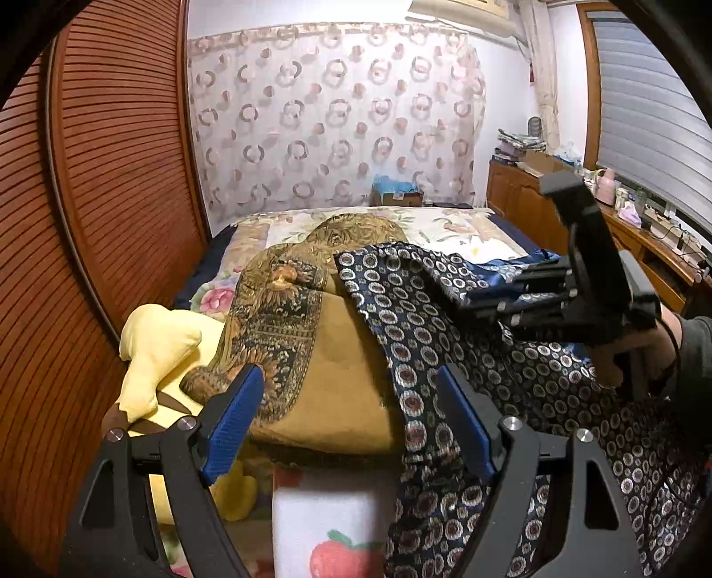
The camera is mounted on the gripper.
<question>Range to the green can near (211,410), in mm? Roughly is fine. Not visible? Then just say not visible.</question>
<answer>not visible</answer>
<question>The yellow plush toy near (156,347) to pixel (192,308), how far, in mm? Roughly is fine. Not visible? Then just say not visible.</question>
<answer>about 327 mm</answer>
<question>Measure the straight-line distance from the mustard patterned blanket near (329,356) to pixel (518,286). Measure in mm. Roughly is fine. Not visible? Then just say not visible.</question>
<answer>about 154 mm</answer>
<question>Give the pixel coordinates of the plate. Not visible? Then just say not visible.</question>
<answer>not visible</answer>
